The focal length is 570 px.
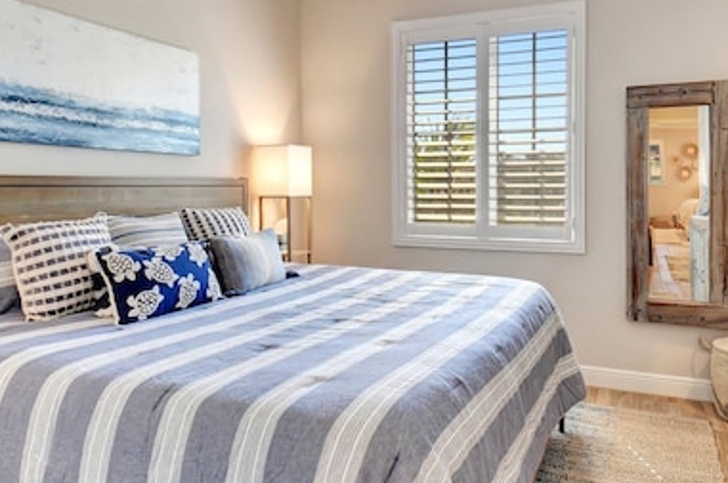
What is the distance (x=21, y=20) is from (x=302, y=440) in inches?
92.4

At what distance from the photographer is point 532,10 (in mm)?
3508

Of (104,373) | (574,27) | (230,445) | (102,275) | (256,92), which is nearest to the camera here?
(230,445)

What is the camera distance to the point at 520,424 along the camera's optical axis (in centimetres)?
191

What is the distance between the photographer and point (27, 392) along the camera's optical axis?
1.68m

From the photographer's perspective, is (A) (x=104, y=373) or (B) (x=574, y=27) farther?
(B) (x=574, y=27)

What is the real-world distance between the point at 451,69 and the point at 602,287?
179 cm

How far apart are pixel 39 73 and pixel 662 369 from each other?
365 cm

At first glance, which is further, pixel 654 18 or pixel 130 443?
pixel 654 18

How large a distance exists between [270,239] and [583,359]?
210 cm

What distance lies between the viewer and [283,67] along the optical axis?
426 cm

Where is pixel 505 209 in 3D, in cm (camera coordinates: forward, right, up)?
(372, 96, 22)

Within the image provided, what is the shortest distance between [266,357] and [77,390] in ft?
1.53

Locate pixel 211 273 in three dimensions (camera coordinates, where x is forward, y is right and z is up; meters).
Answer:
(2.53, -0.63, -0.13)

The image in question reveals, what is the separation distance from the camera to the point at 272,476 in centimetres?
129

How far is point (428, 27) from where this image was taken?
3890mm

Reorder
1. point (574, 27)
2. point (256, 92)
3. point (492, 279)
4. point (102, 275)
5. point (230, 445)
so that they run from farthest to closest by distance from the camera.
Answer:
point (256, 92) → point (574, 27) → point (492, 279) → point (102, 275) → point (230, 445)

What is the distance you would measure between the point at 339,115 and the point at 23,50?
2096mm

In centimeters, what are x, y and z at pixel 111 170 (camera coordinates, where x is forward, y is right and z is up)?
(309, -126, 37)

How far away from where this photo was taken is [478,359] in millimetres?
1729

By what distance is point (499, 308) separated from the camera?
7.44ft

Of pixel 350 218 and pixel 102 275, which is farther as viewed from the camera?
pixel 350 218

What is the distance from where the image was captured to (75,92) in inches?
112
